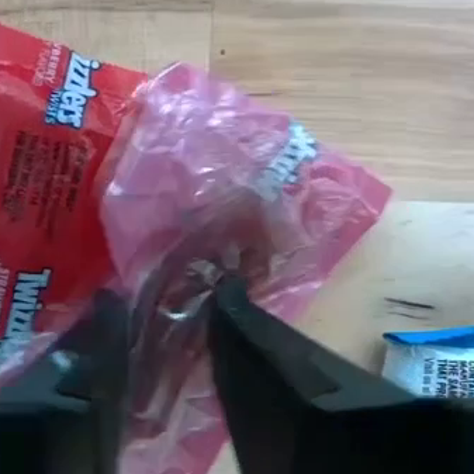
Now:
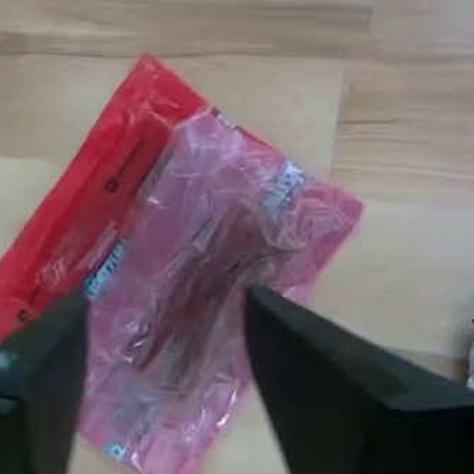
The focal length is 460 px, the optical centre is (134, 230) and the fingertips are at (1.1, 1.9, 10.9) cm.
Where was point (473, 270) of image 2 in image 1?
[379, 271]
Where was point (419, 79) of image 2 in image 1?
[304, 37]
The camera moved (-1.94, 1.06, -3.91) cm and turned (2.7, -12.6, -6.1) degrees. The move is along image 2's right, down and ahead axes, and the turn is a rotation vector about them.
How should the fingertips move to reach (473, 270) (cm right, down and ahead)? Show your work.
Same point in image 1: (379, 271)
Lens distortion: small
Corrected for the turn = (379, 271) rotated by (-2.7, 12.6, 6.1) degrees = (523, 338)
Disparity in y = 338 - 270 = 68 px
Pixels from centre = 338 - 230 = 108 px
Depth = (focal length * move down - pixels from centre * move ahead) / disparity = (460 * 1.06 - 108 * (-3.91)) / 68 = (487.6 - (-422.28)) / 68 = 909.88 / 68 = 13.4 cm
Right of the camera = (x - centre x) * depth / focal length = (473 - 134) * 13.4 / 460 = 9.9 cm
Down from the camera = (y - centre y) * depth / focal length = (270 - 230) * 13.4 / 460 = 1.2 cm
Offset = (right, down, depth) - fingertips = (9.9, 1.2, 13.4) - (1.1, 1.9, 10.9) = (8.8, -0.7, 2.5) cm
If I closed now, would that point be between the fingertips? no
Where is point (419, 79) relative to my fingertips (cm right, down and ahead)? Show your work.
Same point in image 1: (304, 37)
Lens distortion: small, but the point shifts too little to triangulate reliably
Estimated depth ~ 13.3 cm
Right of the camera ~ 8.4 cm
Down from the camera ~ -4.4 cm
Offset = (right, down, depth) - fingertips = (8.4, -4.4, 13.3) - (1.1, 1.9, 10.9) = (7.3, -6.3, 2.4) cm
If I closed now, would that point be between the fingertips? no
